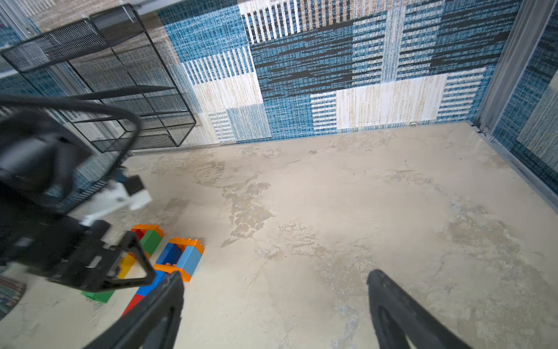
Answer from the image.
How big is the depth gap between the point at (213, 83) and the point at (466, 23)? Roughly 18.5 cm.
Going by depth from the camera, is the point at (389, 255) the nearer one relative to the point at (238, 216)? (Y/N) Y.
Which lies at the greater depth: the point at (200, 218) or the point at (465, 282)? The point at (200, 218).
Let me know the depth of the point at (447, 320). Roughly 24.0 cm.
